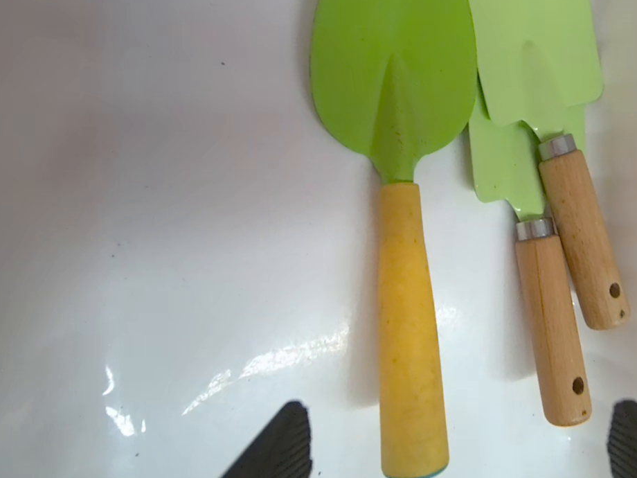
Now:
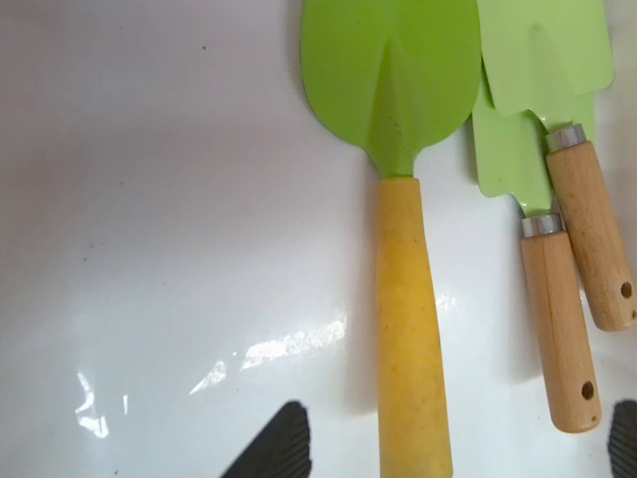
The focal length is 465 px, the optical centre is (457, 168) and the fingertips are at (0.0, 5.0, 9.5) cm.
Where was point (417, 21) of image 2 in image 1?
[417, 38]
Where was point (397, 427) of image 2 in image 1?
[397, 413]
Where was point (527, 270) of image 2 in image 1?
[521, 271]
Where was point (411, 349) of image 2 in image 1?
[410, 342]
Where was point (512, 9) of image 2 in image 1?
[506, 26]
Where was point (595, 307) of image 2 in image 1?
[585, 306]
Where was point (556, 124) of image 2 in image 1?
[548, 133]
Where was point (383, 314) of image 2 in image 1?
[384, 309]
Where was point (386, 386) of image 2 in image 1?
[387, 376]
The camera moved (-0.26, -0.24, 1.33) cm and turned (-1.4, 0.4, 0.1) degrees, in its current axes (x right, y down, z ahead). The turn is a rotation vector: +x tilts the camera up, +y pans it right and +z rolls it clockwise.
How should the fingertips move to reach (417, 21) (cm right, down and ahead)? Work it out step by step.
Match in image 1: (417, 38)
Lens distortion: small
Without the rotation = (417, 38) rotated by (1.4, -0.4, -0.1) degrees = (413, 26)
Parallax in y = 26 - 21 = 5 px, too small to triangulate
Depth ≈ 18.0 cm
Right of the camera ≈ -1.6 cm
Down from the camera ≈ -5.3 cm
Offset = (right, down, depth) - fingertips = (-1.6, -5.3, 18.0) - (0.0, 5.0, 9.5) = (-1.6, -10.3, 8.5) cm
Between the fingers? no
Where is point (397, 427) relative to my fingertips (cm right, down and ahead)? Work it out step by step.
Match in image 1: (397, 413)
Lens distortion: small
Without the rotation = (397, 413) rotated by (1.4, -0.4, -0.1) degrees = (395, 399)
Parallax in y = 399 - 427 = -28 px
Pixels from centre = 399 - 168 = 231 px
Depth = (focal length × move down - pixels from centre × move ahead) / parallax = (465 × (-0.24) - 231 × 1.33) / (-28) = (-111.6 - 307.23) / (-28) = -418.83 / (-28) = 15.0 cm
Right of the camera ≈ -2.0 cm
Down from the camera ≈ 7.8 cm
Offset = (right, down, depth) - fingertips = (-2.0, 7.8, 15.0) - (0.0, 5.0, 9.5) = (-2.0, 2.8, 5.5) cm
Between the fingers? no
